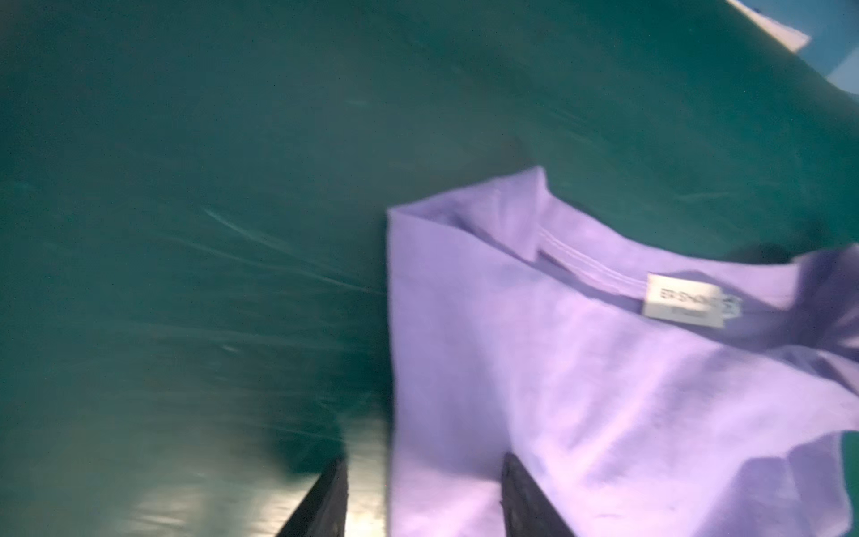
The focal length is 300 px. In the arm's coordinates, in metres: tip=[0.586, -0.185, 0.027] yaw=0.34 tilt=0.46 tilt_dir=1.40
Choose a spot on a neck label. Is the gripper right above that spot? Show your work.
Neck label: pixel (683, 302)
Where the gripper would land: (418, 434)
Gap right in the image ≈ 0.109 m
Gap up in the image ≈ 0.038 m
Image right, in the arm's axes = (cos(yaw), sin(yaw)) = (cos(0.34), sin(0.34)) = (0.943, 0.333)
Image up, in the arm's axes = (-sin(yaw), cos(yaw)) = (-0.333, 0.943)
Move = gap right × image right + gap up × image up = 0.109 × (0.943, 0.333) + 0.038 × (-0.333, 0.943) = (0.090, 0.072) m
New position = tip + move = (0.586, -0.185) + (0.090, 0.072) = (0.676, -0.113) m
Length of the move = √(0.090² + 0.072²) = 0.115 m
Lined up (within 0.02 m)? 0.115 ≥ 0.02, so no
